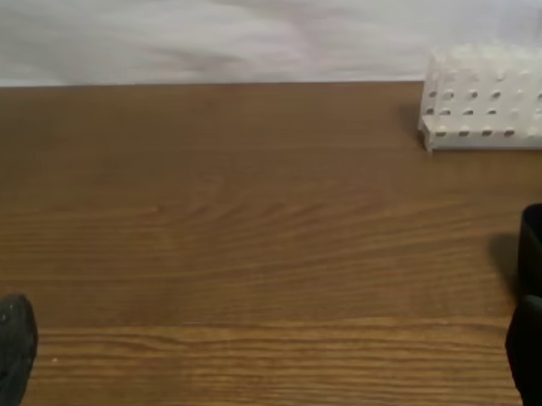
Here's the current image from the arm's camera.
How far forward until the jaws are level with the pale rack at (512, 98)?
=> 0.359 meters
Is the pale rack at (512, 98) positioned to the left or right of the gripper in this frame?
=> right
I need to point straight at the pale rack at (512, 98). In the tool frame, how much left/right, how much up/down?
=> right 0.217 meters, then down 0.084 meters
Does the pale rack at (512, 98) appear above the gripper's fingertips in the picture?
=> yes
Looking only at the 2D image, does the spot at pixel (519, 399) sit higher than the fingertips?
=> no
